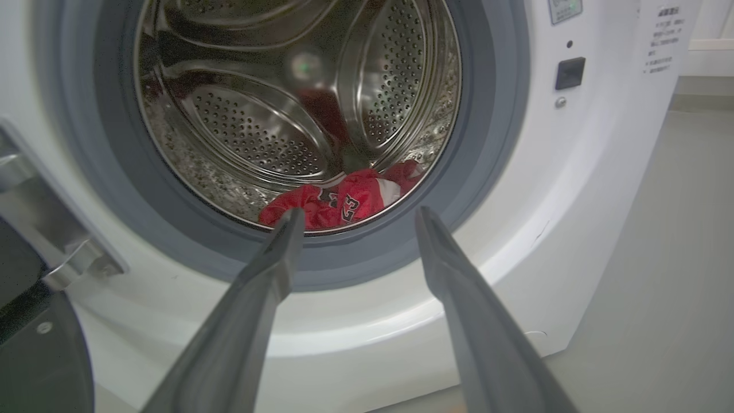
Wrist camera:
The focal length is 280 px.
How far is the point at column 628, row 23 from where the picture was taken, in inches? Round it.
8 inches
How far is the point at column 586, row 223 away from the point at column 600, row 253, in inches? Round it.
3 inches
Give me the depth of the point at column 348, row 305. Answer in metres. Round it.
0.32 metres
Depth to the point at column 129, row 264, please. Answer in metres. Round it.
0.25 metres
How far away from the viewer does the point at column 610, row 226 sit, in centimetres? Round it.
31 centimetres
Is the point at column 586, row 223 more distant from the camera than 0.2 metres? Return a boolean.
true
